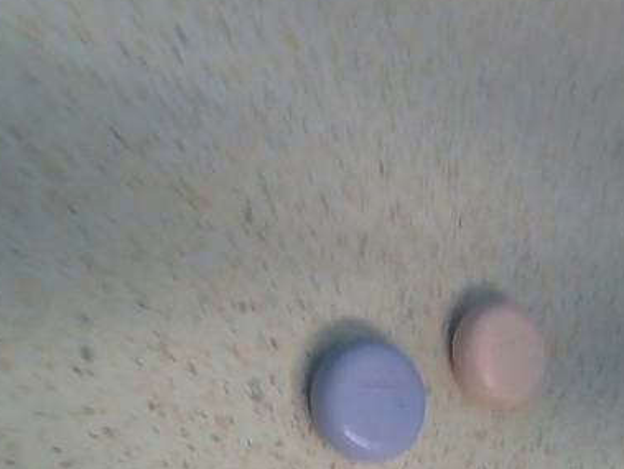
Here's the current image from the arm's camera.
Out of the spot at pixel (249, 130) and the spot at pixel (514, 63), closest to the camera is the spot at pixel (249, 130).
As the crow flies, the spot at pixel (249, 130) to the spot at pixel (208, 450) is 13.5 centimeters.
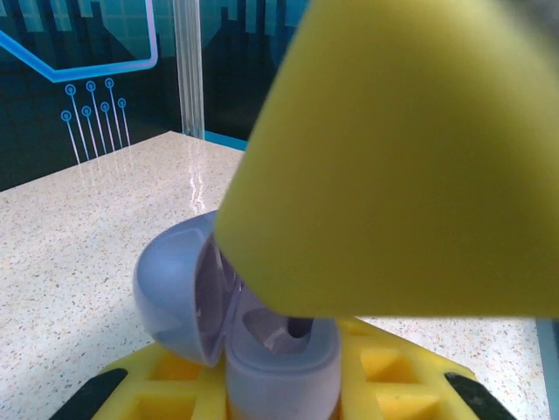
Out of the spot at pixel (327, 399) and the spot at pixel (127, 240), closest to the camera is the spot at pixel (327, 399).
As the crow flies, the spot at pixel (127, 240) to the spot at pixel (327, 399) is 42.4 centimeters.
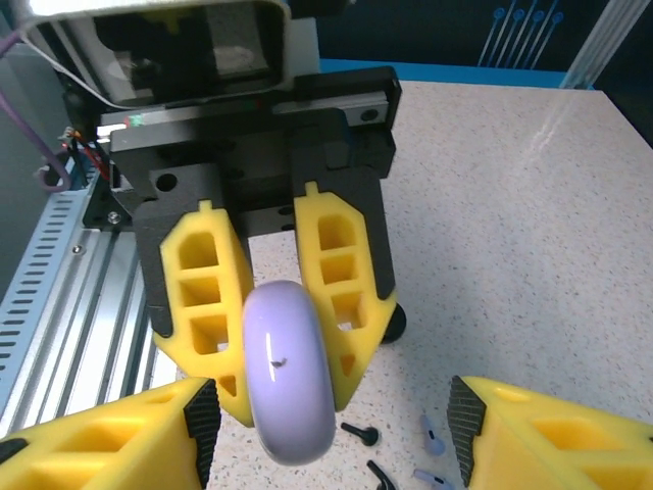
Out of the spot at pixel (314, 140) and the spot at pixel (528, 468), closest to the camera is the spot at pixel (528, 468).
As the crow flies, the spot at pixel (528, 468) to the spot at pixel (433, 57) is 81.6 centimeters.
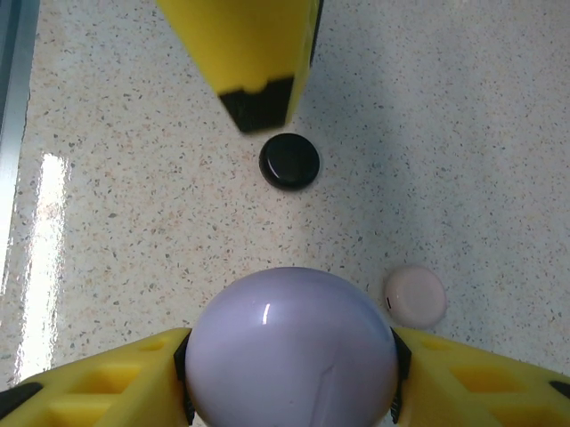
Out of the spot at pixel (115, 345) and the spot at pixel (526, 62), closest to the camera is the spot at pixel (115, 345).
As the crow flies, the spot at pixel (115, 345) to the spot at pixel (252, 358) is 19.8 centimeters.
